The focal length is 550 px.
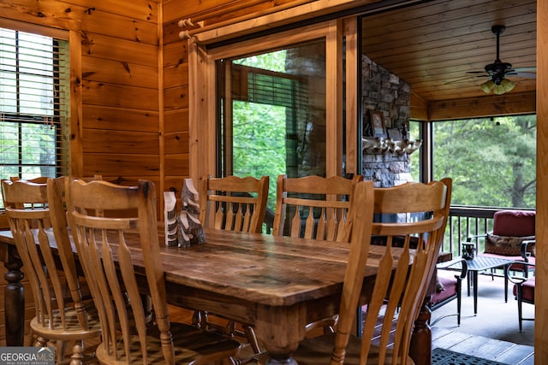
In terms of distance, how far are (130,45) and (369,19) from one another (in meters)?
2.31

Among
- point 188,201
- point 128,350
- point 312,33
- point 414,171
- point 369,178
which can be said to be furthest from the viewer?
point 414,171

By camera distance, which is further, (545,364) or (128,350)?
(545,364)

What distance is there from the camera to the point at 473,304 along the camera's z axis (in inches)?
216

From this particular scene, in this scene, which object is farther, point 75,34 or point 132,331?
point 75,34

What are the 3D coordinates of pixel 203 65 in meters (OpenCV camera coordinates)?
(-0.54, -0.90, 4.20)

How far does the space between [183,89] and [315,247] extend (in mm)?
2482

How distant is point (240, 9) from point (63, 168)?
1.73 m

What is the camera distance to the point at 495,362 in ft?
11.8

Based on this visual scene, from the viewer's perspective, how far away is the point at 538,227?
2.48 metres

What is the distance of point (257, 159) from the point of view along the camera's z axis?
3943 millimetres

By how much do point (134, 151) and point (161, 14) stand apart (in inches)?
45.3

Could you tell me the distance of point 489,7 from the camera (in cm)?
486

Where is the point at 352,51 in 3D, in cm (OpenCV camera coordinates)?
(47, -78, 326)

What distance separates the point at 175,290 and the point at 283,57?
89.3 inches

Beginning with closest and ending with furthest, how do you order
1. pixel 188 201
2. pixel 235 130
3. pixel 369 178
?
pixel 188 201
pixel 235 130
pixel 369 178

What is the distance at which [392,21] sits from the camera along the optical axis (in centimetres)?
537

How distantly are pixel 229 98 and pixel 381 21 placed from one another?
83.2 inches

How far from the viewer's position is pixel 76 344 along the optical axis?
225 cm

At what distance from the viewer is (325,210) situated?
11.1ft

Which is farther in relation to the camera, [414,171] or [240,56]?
[414,171]

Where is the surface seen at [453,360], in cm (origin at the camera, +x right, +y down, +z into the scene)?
(117, 116, 359)

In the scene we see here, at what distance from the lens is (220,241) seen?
95.3 inches
